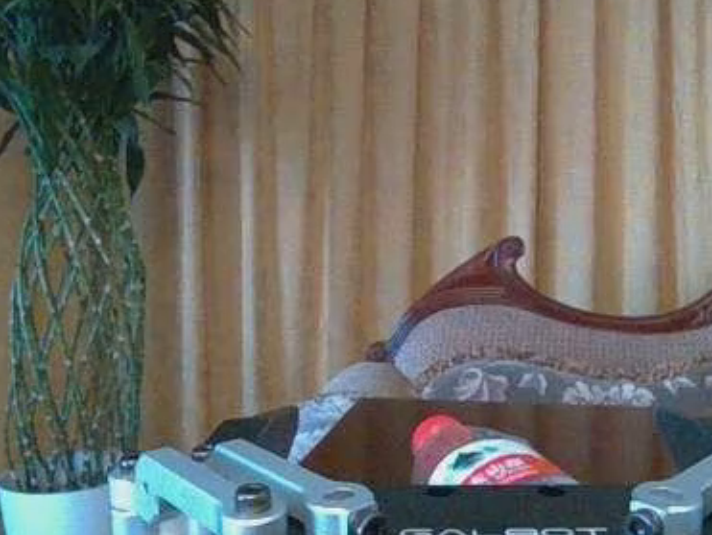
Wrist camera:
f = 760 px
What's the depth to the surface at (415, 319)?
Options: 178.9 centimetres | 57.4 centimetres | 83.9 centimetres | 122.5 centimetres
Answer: 178.9 centimetres
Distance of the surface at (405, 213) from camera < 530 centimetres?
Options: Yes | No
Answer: Yes
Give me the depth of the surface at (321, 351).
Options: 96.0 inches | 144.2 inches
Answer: 96.0 inches
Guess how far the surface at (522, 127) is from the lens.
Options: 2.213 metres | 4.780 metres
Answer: 2.213 metres
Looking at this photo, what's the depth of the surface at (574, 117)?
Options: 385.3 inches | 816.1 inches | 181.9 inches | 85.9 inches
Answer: 85.9 inches
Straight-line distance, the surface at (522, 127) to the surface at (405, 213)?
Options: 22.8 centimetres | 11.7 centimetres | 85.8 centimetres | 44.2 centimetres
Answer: 44.2 centimetres
